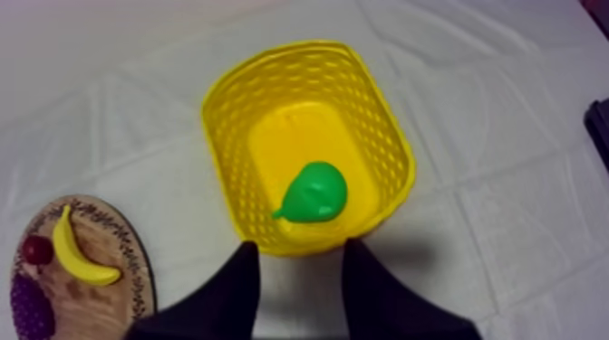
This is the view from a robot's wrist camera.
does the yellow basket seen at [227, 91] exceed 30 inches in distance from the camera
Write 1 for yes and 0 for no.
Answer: 0
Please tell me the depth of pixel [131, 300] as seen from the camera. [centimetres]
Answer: 37.9
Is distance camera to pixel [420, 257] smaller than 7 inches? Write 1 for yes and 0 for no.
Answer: 0
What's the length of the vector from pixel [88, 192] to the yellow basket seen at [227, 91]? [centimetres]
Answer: 27.3
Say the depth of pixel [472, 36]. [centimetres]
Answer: 47.0
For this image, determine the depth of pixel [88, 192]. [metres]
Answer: 0.439
